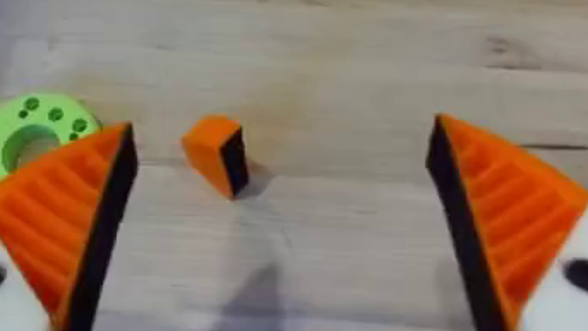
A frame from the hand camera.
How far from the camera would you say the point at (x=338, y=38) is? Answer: 17.9 inches
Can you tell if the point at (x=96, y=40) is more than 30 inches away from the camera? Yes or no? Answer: no
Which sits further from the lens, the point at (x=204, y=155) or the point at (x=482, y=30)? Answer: the point at (x=482, y=30)
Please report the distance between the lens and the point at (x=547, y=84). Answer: 17.4 inches
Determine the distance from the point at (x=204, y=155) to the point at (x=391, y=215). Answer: 5.1 inches
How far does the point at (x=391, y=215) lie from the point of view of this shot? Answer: 16.2 inches
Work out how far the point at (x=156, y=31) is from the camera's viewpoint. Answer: 18.0 inches
